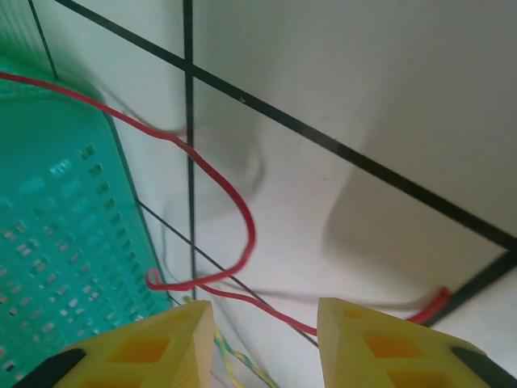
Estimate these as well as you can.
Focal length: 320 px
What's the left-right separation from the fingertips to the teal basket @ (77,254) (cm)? Left: 8.7 cm.
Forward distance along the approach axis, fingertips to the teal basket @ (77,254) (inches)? 2.1 in.
